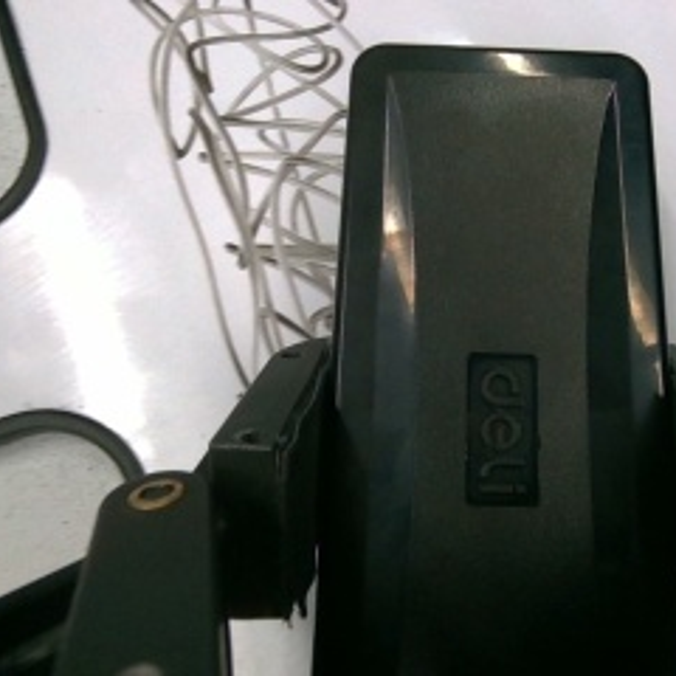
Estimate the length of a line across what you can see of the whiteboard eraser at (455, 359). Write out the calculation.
True size ≈ 4.1 cm
Edge pixels: (336, 359), (660, 359)
Apparent size = 660 − 336 = 324 px
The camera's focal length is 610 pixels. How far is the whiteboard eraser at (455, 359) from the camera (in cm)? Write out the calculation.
Depth = focal length × true size / apparent size = 610 × 4.1 / 324 = 7.7 cm
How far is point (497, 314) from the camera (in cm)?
7.7
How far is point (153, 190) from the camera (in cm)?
12.0
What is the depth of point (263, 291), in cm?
11.7
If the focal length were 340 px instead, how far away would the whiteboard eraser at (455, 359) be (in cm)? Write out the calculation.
Depth = focal length × true size / apparent size = 340 × 4.1 / 324 = 4.3 cm
